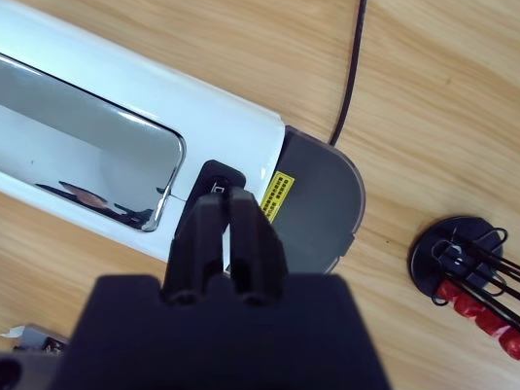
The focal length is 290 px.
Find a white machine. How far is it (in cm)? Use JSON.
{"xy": [102, 137], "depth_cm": 12.5}
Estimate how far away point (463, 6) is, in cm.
28.9
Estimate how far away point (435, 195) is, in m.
0.337
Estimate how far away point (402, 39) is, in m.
0.301
